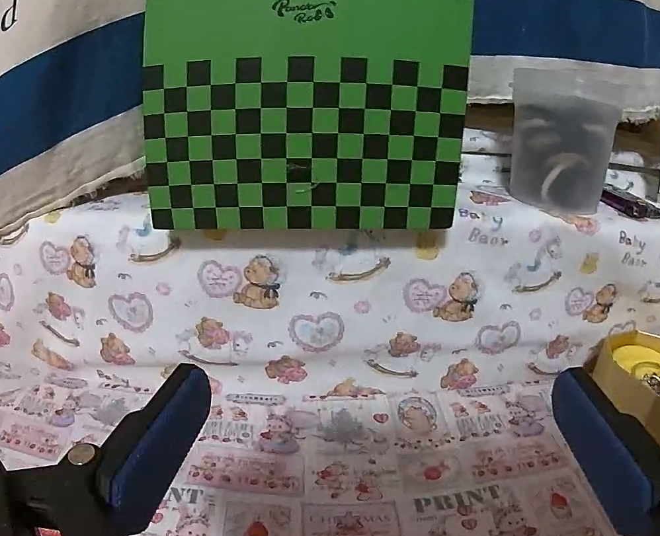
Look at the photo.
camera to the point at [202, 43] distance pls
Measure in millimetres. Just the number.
173
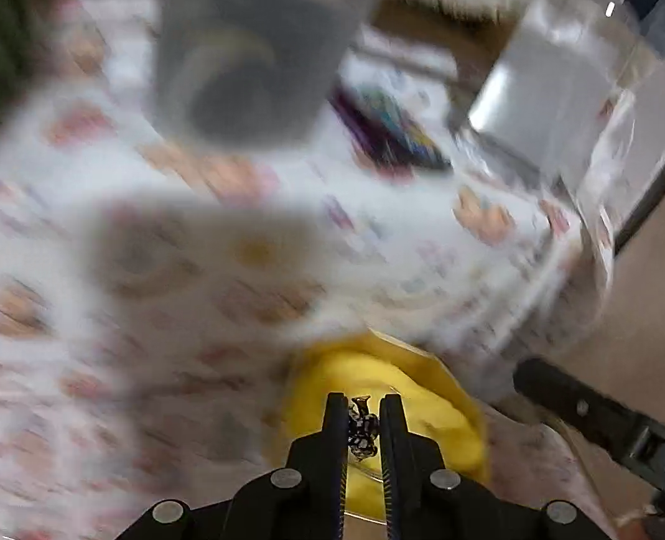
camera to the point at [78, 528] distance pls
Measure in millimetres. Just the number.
127
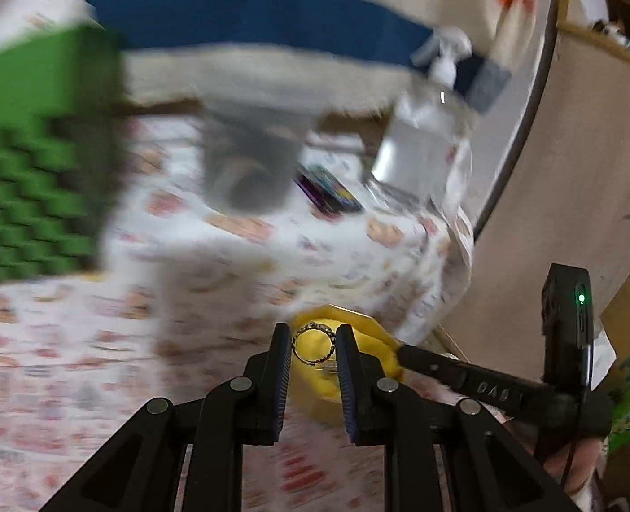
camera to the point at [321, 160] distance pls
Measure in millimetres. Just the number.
299
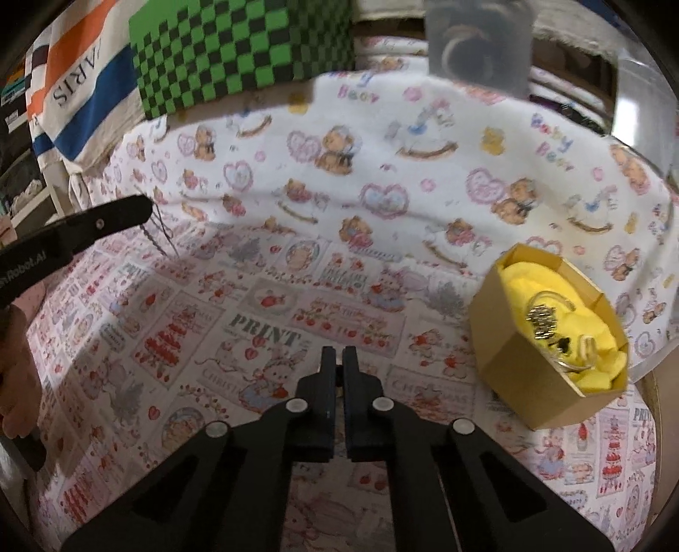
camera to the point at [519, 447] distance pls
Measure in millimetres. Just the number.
92
